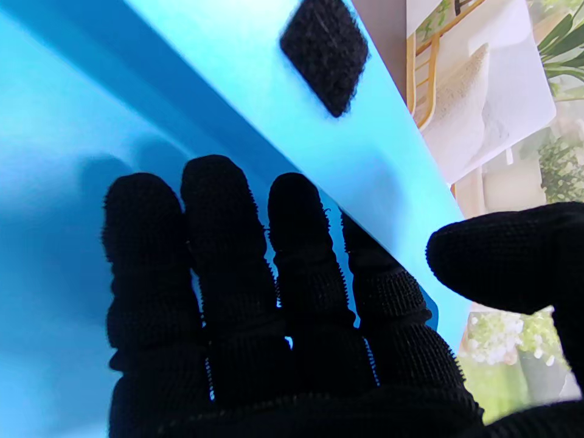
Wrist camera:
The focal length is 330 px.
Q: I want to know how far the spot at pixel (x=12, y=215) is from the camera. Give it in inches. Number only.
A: 4.0
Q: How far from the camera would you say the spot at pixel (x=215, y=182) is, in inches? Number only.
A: 3.7
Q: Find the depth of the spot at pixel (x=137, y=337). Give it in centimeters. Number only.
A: 8.0
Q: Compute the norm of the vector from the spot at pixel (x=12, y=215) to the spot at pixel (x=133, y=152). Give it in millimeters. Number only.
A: 37
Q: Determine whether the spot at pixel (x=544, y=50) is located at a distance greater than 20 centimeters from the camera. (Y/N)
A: Y
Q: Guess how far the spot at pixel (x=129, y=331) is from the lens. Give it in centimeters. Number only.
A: 8.1
